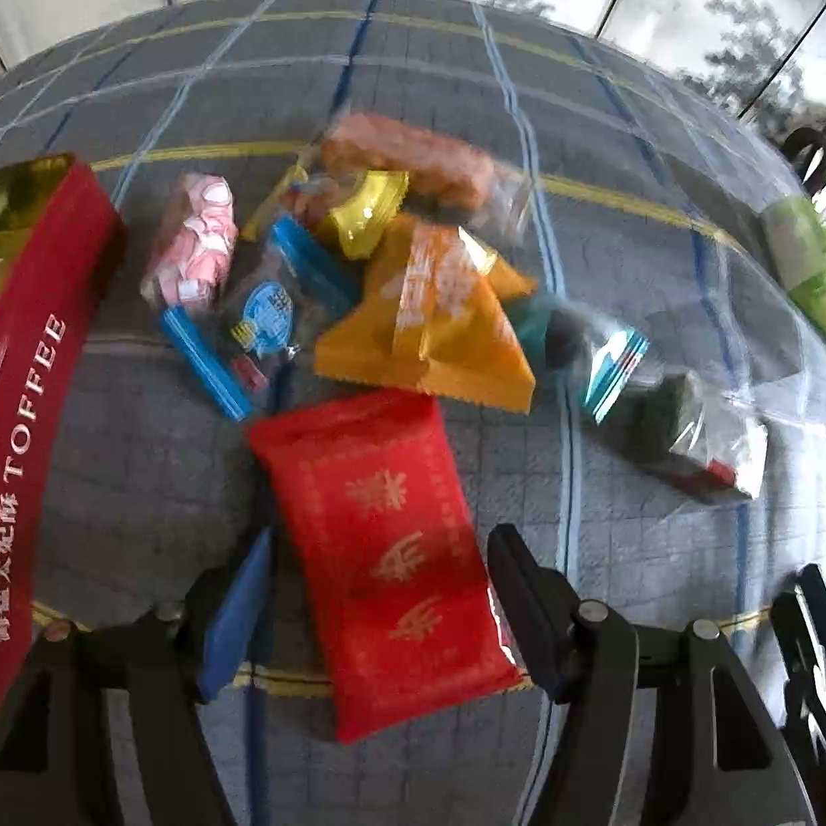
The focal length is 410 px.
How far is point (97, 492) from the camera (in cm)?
12.3
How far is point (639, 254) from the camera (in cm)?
17.3
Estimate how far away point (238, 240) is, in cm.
15.1
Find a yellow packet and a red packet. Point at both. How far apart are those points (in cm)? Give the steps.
Yellow packet: pixel (430, 329), depth ≈ 12.0 cm
Red packet: pixel (363, 477), depth ≈ 12.1 cm
Offset in the image plane ≈ 4.8 cm
Depth offset = 12.1 − 12.0 = 0.1 cm
Distance = √(offset in the image plane² + depth offset²) = √(4.8² + 0.1²) = 4.8 cm
